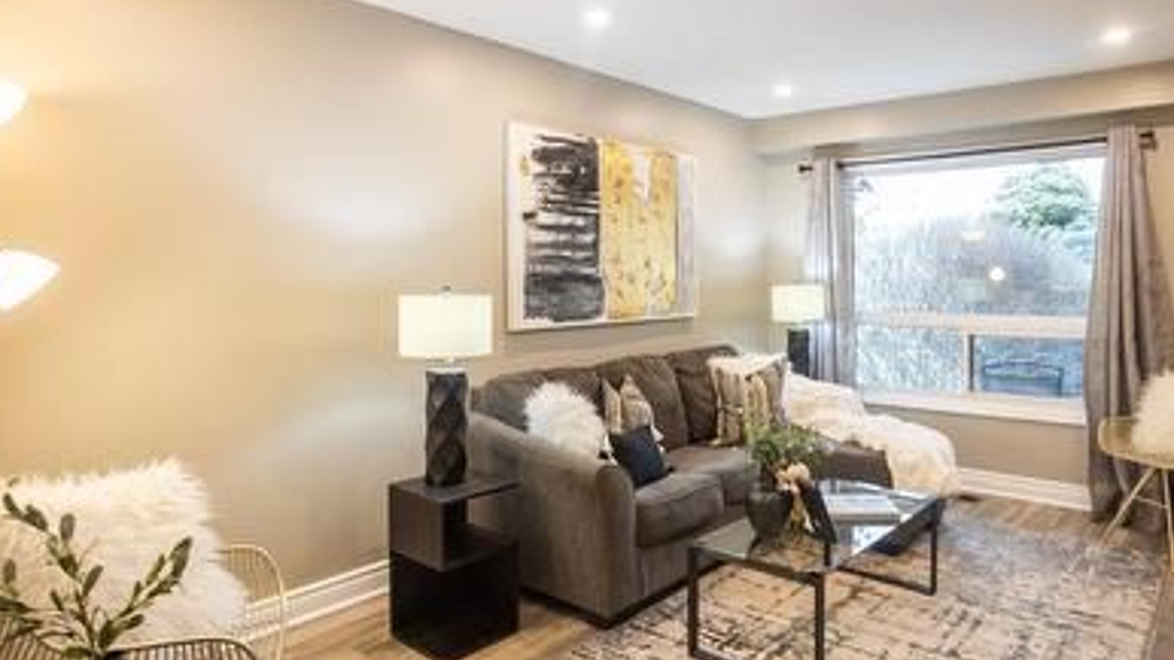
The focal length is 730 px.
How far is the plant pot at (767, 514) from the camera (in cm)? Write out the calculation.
Endpoints: (767, 490), (767, 538)
True size ~ 18.4 cm
Apparent size = 538 - 490 = 48 px
Distance from the camera = focal length * true size / apparent size = 730 * 18.4 / 48 = 279.8 cm
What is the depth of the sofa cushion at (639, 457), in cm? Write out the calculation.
Endpoints: (628, 428), (646, 486)
True size ~ 27.7 cm
Apparent size = sqrt((646 - 628)**2 + (486 - 428)**2) = 61 px
Distance from the camera = focal length * true size / apparent size = 730 * 27.7 / 61 = 331.5 cm
